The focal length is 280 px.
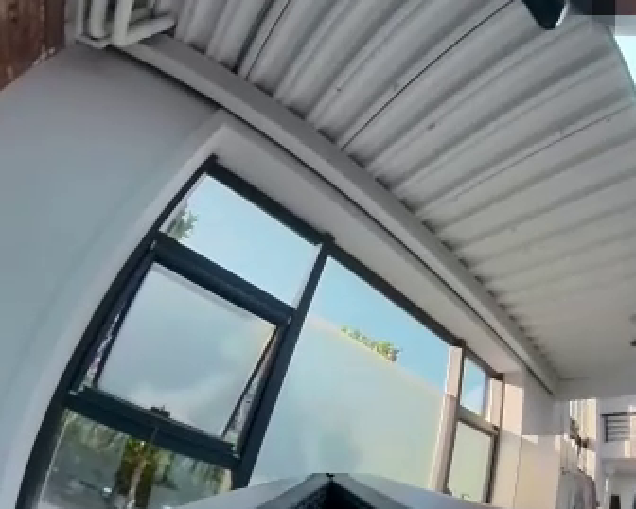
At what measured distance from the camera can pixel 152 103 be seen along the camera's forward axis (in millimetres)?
1424

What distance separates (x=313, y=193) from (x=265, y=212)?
1.155 feet

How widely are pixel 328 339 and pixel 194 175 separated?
131.5cm

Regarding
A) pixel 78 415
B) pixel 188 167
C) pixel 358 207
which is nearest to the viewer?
pixel 78 415

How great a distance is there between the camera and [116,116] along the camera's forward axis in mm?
1278

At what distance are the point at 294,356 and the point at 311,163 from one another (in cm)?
117.0

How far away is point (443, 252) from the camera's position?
2.107m

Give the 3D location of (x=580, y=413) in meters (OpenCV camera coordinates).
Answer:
(4.693, 2.468, 3.407)

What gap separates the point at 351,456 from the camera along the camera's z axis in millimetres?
1498

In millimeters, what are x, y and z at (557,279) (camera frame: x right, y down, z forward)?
(1936, 90, 1941)

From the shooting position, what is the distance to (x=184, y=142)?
1.424 metres

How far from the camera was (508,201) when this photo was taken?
1.712 metres

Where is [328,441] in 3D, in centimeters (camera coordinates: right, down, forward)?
(6.2, 111.8, 147.0)

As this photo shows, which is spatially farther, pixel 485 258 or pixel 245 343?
pixel 485 258

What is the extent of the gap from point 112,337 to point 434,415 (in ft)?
7.859

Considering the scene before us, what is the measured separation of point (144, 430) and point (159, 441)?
0.285ft

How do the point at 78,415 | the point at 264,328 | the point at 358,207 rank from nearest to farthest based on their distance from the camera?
1. the point at 78,415
2. the point at 264,328
3. the point at 358,207

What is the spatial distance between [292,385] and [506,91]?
196.7 centimetres

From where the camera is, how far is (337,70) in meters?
1.530

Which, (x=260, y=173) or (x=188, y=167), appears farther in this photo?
(x=260, y=173)

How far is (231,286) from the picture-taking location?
4.902 ft

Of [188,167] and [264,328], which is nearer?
[188,167]

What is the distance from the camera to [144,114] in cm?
137.0
